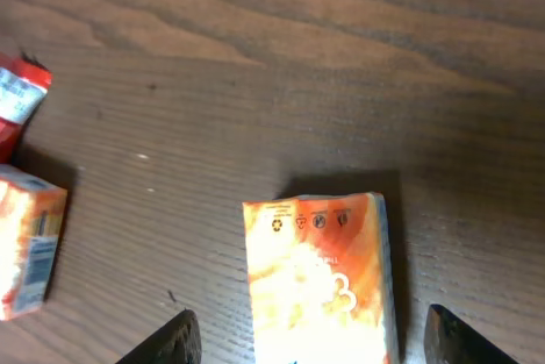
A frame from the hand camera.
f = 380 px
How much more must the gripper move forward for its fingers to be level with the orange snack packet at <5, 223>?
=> 3.9 in
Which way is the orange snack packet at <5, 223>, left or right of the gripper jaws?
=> left
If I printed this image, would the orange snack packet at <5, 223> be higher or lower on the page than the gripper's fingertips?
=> higher
